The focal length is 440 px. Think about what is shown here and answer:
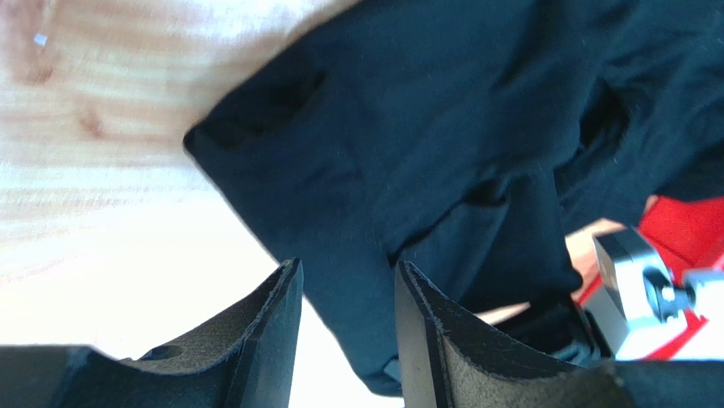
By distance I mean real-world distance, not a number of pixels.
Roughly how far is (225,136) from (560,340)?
0.22m

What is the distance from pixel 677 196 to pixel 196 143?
0.42 m

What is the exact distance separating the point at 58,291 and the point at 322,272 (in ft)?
0.35

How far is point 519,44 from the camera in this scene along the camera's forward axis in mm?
199

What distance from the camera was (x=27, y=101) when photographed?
4.63 inches

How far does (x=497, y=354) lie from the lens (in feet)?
0.24

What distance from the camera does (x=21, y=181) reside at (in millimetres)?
127

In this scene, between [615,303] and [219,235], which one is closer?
[219,235]

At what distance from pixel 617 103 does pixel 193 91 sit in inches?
9.35

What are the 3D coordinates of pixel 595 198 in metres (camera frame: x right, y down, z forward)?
(0.178, -0.004, 0.337)

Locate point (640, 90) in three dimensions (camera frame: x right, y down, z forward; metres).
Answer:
(0.162, -0.066, 0.259)

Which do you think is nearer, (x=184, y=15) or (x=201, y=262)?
(x=184, y=15)

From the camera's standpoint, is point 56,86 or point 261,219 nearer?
point 56,86

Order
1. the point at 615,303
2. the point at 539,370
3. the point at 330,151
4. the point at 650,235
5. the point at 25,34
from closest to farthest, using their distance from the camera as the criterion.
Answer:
the point at 539,370
the point at 25,34
the point at 330,151
the point at 615,303
the point at 650,235

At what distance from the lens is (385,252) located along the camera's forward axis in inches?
9.26

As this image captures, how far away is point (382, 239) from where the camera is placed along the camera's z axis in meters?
0.23

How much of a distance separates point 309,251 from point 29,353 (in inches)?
6.65

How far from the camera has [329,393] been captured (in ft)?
1.01

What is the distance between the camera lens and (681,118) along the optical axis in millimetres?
316

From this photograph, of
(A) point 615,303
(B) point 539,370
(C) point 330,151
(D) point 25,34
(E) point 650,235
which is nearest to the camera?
(B) point 539,370

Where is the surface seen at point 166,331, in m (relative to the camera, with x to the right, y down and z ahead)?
(-0.088, 0.058, 0.192)

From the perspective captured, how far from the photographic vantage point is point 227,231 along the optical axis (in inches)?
7.06

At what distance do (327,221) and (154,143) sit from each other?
80 millimetres
